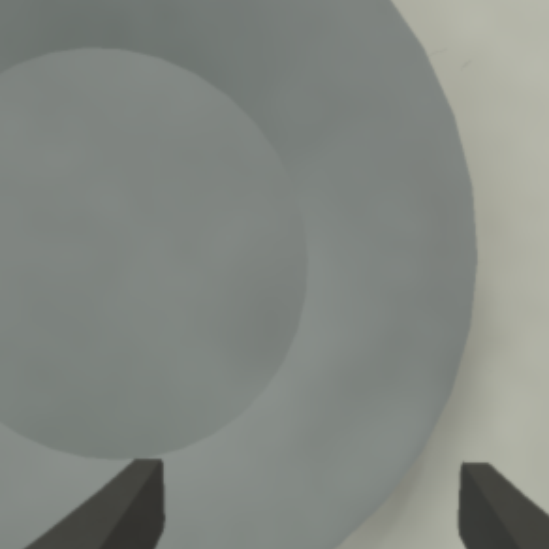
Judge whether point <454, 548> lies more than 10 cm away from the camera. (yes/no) yes
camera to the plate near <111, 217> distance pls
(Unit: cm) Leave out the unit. 17.4
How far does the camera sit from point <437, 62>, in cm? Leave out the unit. 16.3
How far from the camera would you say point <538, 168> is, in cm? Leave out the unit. 16.1
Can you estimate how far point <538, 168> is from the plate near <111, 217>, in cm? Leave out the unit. 13.2
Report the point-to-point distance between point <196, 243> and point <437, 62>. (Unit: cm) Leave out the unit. 9.1
